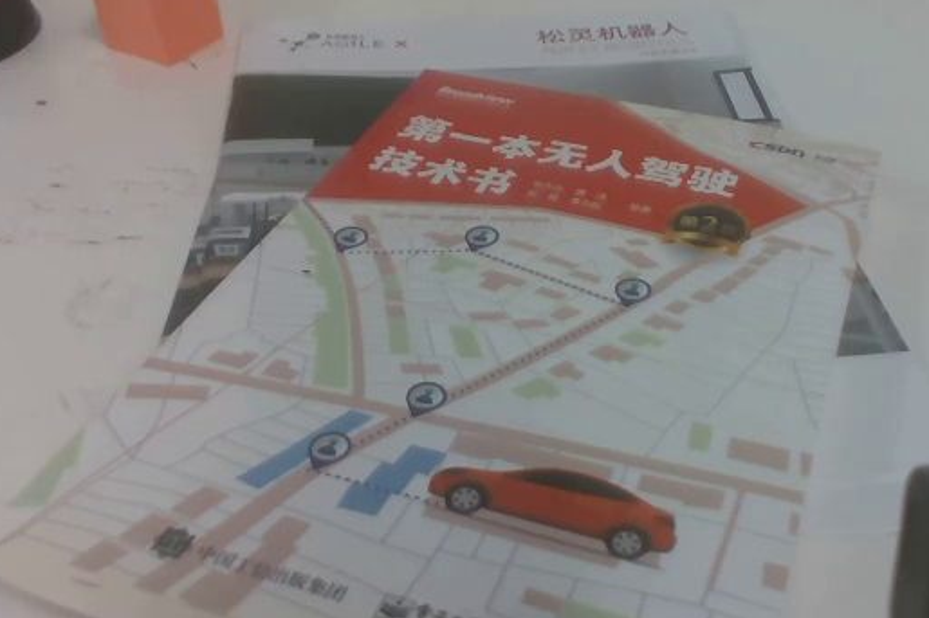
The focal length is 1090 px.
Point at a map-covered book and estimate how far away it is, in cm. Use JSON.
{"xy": [459, 474], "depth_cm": 26.0}
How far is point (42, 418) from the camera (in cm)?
29.0
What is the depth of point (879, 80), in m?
0.43
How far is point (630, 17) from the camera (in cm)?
47.1
